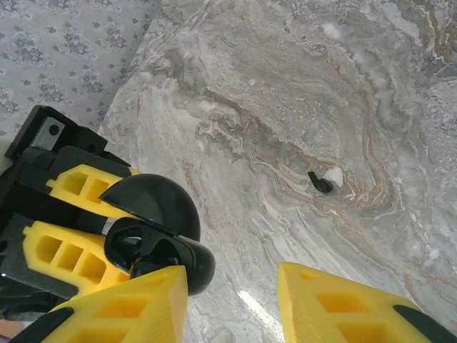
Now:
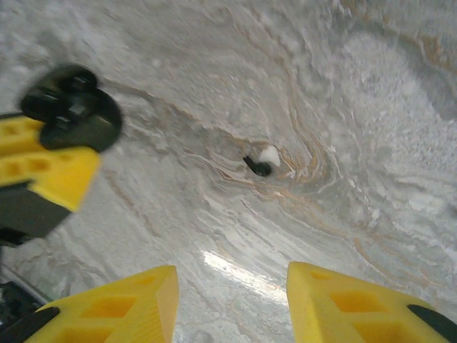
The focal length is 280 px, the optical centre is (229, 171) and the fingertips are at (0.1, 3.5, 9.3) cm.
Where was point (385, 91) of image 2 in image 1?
out of view
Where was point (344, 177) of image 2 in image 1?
[406, 209]
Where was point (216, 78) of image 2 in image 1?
[301, 101]
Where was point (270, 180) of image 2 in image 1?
[329, 198]
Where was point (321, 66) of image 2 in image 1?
[403, 102]
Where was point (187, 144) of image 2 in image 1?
[260, 152]
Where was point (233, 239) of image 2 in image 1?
[280, 246]
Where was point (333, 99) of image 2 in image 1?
[409, 134]
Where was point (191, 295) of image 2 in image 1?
[225, 290]
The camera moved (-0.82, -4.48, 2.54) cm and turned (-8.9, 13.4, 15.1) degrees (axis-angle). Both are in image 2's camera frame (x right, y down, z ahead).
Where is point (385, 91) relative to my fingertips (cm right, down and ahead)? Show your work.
Match in image 1: out of view, so can't triangulate
Depth ≈ 22.9 cm
Right of the camera ≈ 12.9 cm
Down from the camera ≈ -6.6 cm
Offset = (right, down, depth) − fingertips = (12.9, -6.6, 22.9) − (0.1, 3.5, 9.3) = (12.8, -10.1, 13.6) cm
Between the fingers? no
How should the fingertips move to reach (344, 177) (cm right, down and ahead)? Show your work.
Match in image 1: (406, 209)
Lens distortion: small
Corrected for the turn = (406, 209) rotated by (8.9, -13.4, -15.1) degrees = (324, 130)
Disparity in y = 130 − 177 = -47 px
Pixels from centre = 130 − 171 = -41 px
Depth = (focal length × move down − pixels from centre × move ahead) / disparity = (280 × (-4.48) − (-41) × 2.54) / (-47) = (-1254.4 − (-104.14)) / (-47) = -1150.26 / (-47) = 24.5 cm
Right of the camera = (x − centre x) × depth / focal length = (344 − 229) × 24.5 / 280 = 10.1 cm
Down from the camera = (y − centre y) × depth / focal length = (177 − 171) × 24.5 / 280 = 0.5 cm
Offset = (right, down, depth) − fingertips = (10.1, 0.5, 24.5) − (0.1, 3.5, 9.3) = (10.0, -3.0, 15.2) cm
Between the fingers? no
